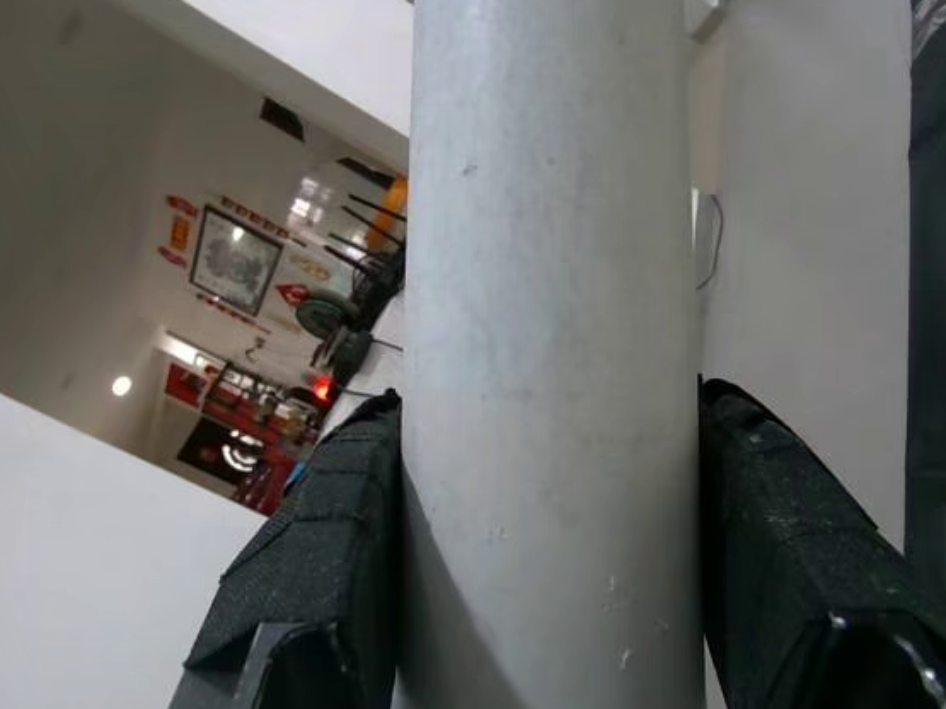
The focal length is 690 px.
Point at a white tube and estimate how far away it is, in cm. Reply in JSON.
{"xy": [551, 396], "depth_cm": 7.3}
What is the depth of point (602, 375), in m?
0.074
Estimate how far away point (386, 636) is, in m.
0.072
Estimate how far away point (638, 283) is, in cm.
7.6
